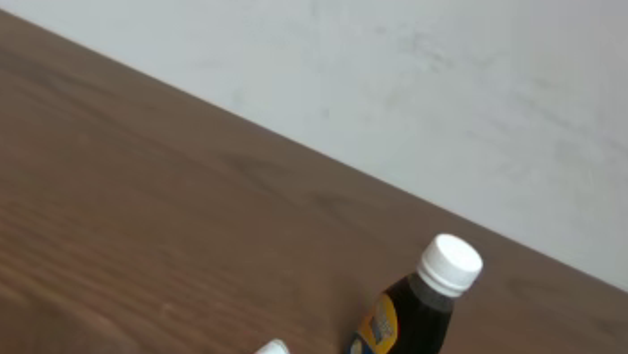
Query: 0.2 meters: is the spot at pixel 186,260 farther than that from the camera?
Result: yes
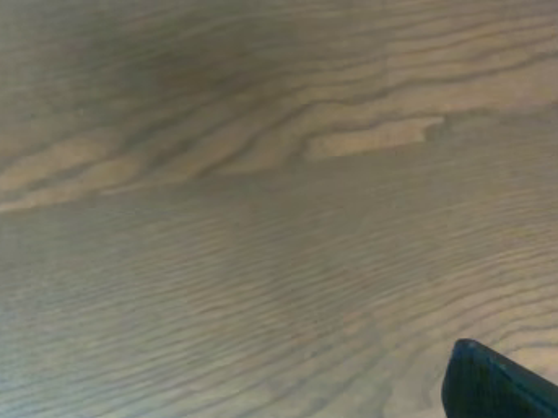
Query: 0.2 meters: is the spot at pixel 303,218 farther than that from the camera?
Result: yes
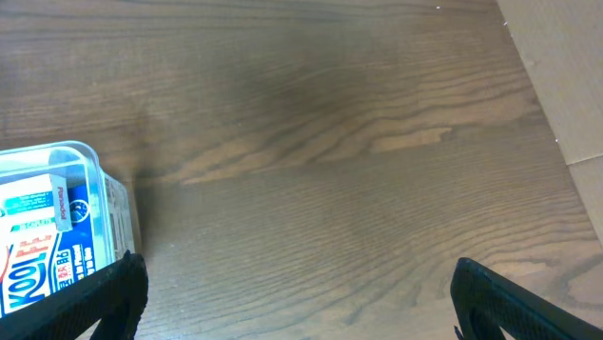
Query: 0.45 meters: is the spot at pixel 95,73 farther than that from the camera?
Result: no
